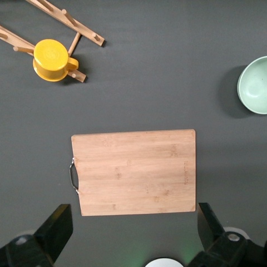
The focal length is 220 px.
What's the z-distance of the green bowl @ (266,85) from the camera? Report lengths in cm. Reply in plain English.
Relative to the camera, the green bowl @ (266,85) sits at a depth of 54.9 centimetres.
How wide is the yellow cup @ (53,60), so I know how far to open the claw? Report lengths in cm. Reply in plain English.
In reality, the yellow cup @ (53,60) is 9.5 centimetres wide.
From the camera's point of view, is the yellow cup @ (53,60) or the wooden board @ (135,172) farther away? Reply in plain English.
Measured from the camera, the farther of the wooden board @ (135,172) and the yellow cup @ (53,60) is the wooden board.
